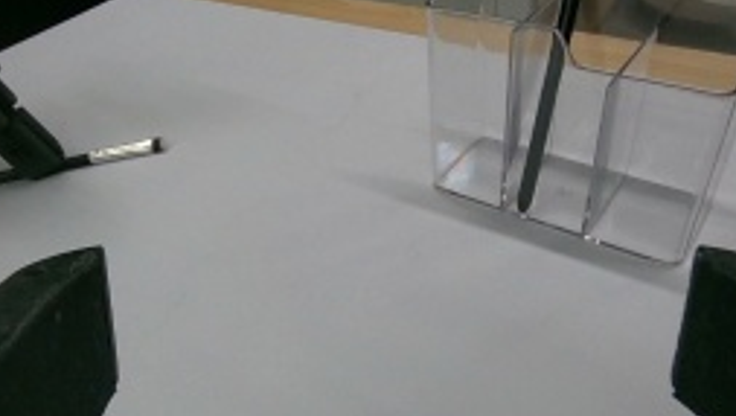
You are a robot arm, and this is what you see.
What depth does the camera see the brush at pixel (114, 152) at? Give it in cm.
It's roughly 40.0 centimeters from the lens.
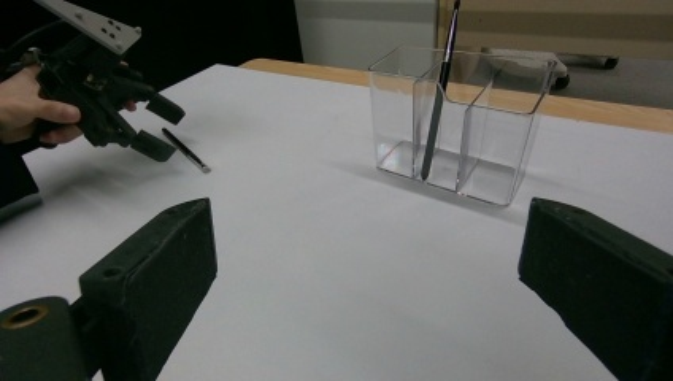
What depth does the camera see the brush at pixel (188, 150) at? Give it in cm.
It's roughly 41.9 centimeters from the lens.
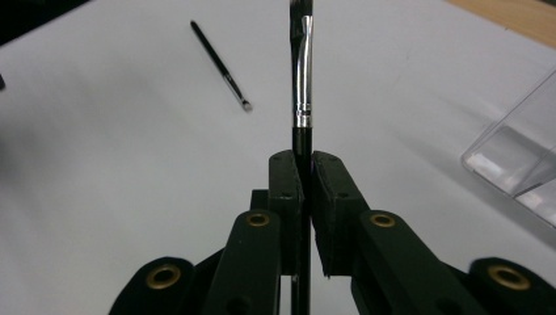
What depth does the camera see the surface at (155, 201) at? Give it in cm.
It's roughly 23.4 centimeters from the lens.
